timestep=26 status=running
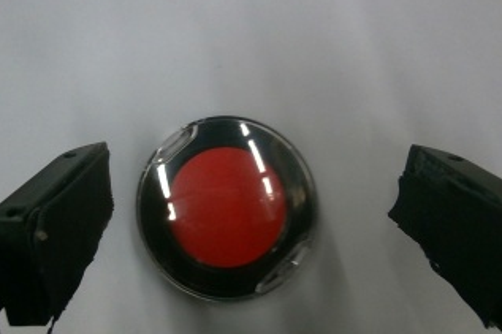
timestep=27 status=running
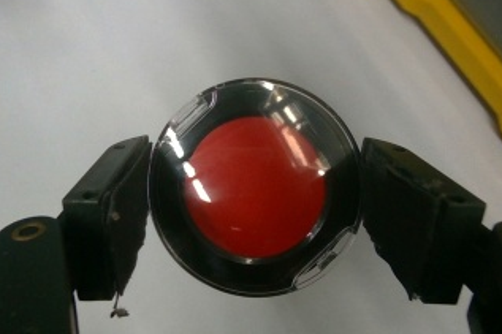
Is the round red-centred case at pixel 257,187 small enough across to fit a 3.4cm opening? No
